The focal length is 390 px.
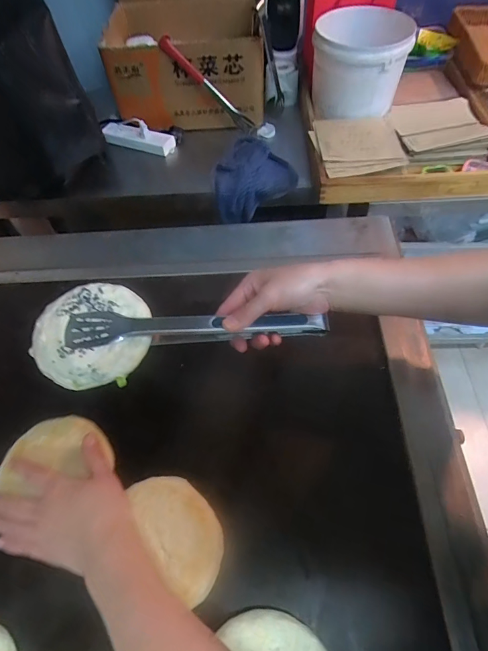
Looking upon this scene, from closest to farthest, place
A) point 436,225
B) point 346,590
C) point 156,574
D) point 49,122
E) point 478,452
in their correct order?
point 156,574 < point 346,590 < point 49,122 < point 436,225 < point 478,452

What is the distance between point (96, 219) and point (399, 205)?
74.6cm

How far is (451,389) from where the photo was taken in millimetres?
1458

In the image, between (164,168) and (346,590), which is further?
(164,168)

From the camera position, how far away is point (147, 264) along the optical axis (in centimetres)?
61.4

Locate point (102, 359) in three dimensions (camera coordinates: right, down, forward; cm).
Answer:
(-14.7, 3.5, 40.9)

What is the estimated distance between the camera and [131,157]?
1.074 m

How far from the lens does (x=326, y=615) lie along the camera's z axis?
0.360m

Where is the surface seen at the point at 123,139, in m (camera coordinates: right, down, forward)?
(-0.324, -0.501, 1.058)

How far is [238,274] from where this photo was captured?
576mm

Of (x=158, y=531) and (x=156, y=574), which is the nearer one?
(x=156, y=574)

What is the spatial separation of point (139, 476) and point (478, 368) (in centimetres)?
144.7

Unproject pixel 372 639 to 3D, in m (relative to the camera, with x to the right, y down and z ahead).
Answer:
(0.114, 0.280, 0.349)

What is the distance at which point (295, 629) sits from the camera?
13.27 inches

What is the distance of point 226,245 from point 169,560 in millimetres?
434

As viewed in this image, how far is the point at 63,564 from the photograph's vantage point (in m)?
0.356

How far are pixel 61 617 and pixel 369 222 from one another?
2.085ft

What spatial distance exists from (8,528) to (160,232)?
450 mm

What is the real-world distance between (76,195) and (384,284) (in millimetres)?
843

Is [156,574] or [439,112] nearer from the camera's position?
[156,574]

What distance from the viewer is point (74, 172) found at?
92.9 centimetres

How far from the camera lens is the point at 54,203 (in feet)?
3.250

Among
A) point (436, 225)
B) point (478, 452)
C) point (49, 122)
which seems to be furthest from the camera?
point (478, 452)
